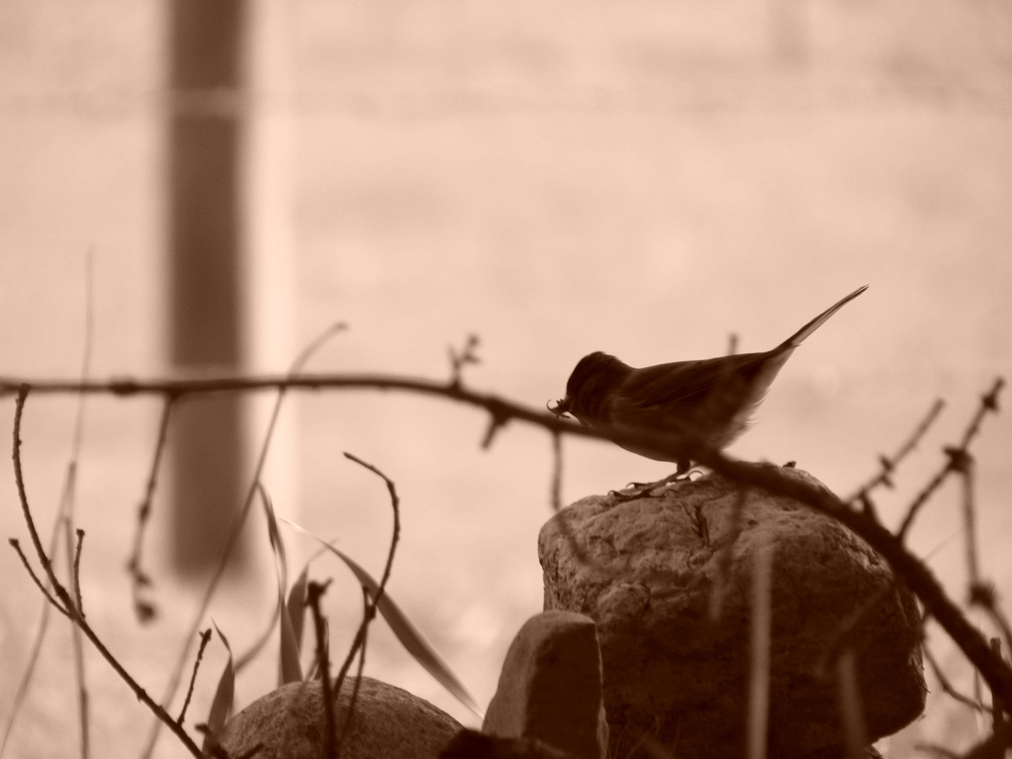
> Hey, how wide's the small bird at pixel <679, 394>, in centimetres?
Roughly 5.1 centimetres
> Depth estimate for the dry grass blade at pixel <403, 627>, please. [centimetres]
Roughly 68.3 centimetres
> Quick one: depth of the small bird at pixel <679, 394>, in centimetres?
Roughly 87.8 centimetres
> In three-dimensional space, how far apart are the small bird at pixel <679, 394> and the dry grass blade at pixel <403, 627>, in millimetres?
Roughly 245 millimetres
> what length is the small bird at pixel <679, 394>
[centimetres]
Roughly 15.8 centimetres
